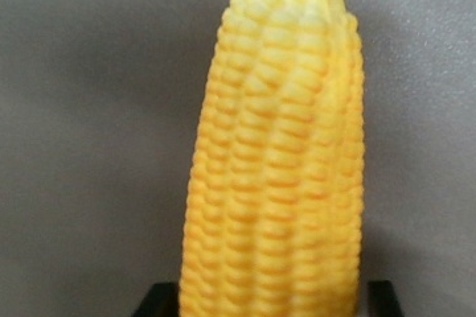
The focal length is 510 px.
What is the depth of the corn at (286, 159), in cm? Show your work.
Actual size ≈ 4.1 cm
Edge pixels: (195, 153), (361, 164)
Apparent size = √((361 - 195)² + (164 - 153)²) = 166 px
Depth = focal length · actual size / apparent size = 510 · 4.1 / 166 = 12.6 cm
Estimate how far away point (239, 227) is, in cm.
12.0
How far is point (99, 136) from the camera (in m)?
0.155
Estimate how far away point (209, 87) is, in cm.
12.7
